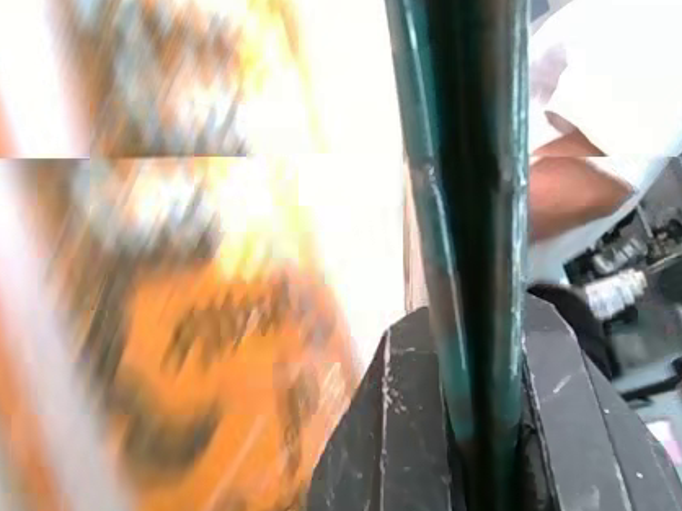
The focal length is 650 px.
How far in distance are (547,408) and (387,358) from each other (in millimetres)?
19

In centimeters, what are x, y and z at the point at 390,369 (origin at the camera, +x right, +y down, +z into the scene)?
(0.6, 1.3, 7.2)

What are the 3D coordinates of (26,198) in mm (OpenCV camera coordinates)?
(-66, -12, 143)

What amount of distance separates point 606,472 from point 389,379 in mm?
24

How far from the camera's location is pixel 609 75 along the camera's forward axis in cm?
81.8

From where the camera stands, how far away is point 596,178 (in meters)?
0.787

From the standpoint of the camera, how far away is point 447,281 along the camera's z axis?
0.059 metres

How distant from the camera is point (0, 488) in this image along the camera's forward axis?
0.122m

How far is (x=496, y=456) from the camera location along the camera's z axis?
2.54 inches

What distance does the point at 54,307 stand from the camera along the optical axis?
0.140m

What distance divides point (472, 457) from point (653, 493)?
0.018 meters

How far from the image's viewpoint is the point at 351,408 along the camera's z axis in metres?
0.068

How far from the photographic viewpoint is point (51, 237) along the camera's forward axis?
0.144 metres

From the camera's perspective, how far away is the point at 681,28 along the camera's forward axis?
808 millimetres

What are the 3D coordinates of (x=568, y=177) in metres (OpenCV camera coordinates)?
(0.286, -0.099, 0.791)

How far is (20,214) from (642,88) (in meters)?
0.828
